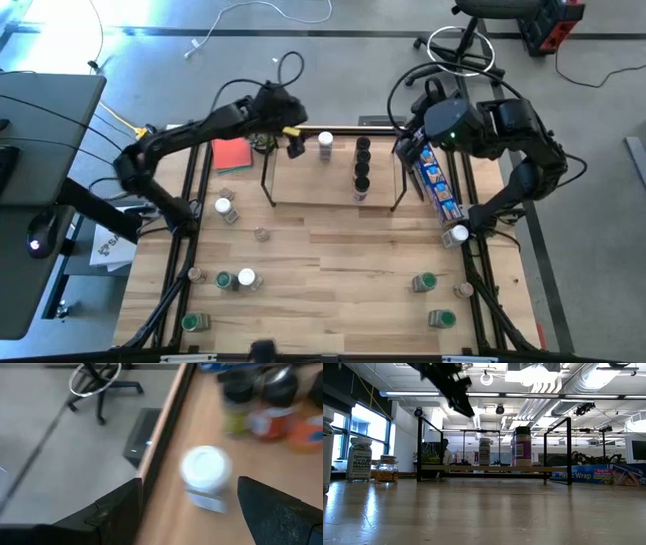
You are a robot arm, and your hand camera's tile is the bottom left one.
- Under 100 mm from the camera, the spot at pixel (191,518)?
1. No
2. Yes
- 1
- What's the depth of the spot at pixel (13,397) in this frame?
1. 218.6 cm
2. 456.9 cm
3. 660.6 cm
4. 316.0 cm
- 1
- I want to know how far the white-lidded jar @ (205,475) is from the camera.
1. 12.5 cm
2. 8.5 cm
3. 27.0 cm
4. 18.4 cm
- 4
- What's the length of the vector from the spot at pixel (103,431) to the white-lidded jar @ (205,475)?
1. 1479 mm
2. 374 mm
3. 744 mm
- 1
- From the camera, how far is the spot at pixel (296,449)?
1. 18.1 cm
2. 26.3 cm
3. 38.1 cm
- 2
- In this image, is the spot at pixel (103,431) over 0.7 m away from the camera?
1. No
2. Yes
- 2
